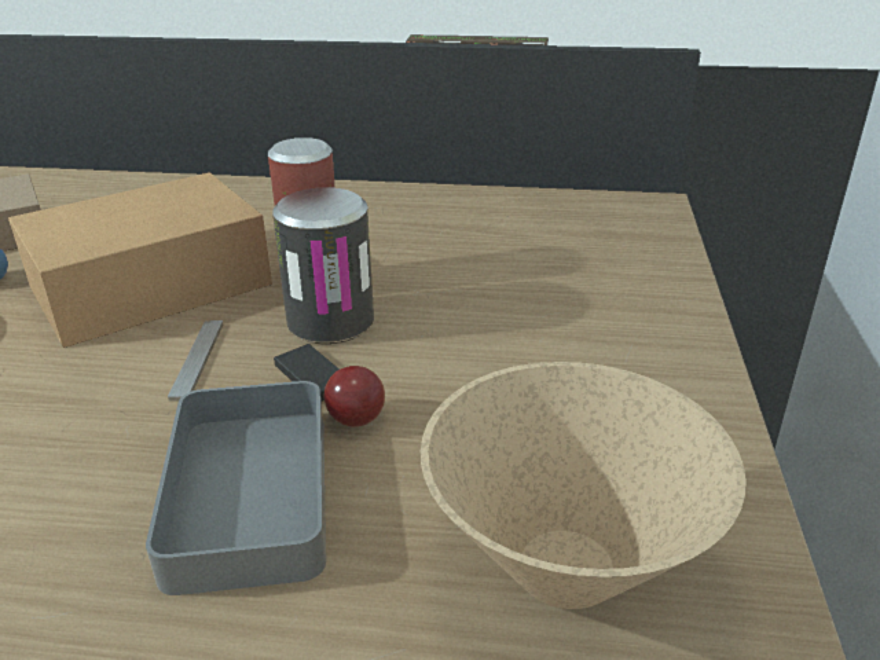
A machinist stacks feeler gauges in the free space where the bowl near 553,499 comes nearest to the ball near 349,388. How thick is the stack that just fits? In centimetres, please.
Around 10.4 cm.
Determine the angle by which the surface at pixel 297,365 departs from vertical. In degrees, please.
Around 89 deg.
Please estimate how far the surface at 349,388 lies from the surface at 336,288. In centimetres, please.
Around 11.4 cm.
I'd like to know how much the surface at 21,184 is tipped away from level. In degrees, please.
Around 0 deg.
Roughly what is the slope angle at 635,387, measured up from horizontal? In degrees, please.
Around 59 deg.
